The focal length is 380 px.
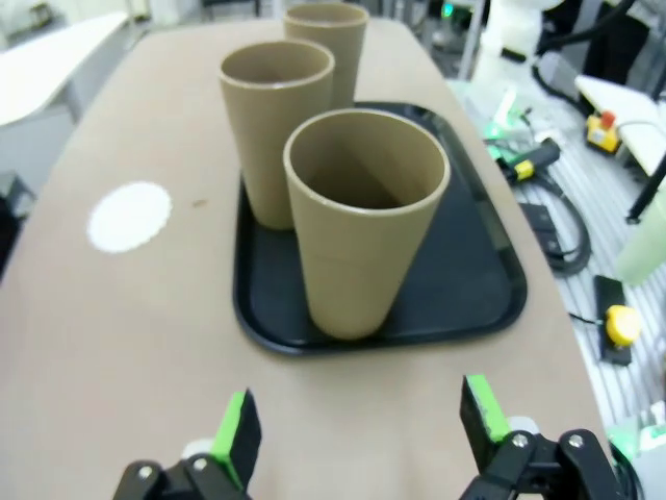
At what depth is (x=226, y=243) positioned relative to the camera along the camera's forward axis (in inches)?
13.96

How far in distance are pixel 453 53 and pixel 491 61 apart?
7.480ft

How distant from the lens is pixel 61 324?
0.953 feet

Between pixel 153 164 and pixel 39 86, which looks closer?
pixel 153 164

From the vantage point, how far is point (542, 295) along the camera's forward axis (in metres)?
0.33

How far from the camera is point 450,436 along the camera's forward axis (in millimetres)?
256

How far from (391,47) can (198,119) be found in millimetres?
395

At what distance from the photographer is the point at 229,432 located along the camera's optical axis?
0.338 feet

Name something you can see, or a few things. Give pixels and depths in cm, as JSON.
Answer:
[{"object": "disc", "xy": [130, 216], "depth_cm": 36.9}, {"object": "tray", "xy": [479, 281], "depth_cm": 33.8}]

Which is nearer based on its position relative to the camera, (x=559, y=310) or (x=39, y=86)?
(x=559, y=310)

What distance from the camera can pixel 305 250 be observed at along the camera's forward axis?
22.0 cm

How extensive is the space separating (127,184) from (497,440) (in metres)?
0.44

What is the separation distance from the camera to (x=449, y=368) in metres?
0.29

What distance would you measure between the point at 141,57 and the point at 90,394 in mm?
647

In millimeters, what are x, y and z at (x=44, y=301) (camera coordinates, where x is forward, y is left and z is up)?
(303, 293, -46)

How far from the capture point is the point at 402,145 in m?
0.22

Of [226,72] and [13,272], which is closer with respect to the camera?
[226,72]

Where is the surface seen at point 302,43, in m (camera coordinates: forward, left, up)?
(0.273, 0.025, 0.172)
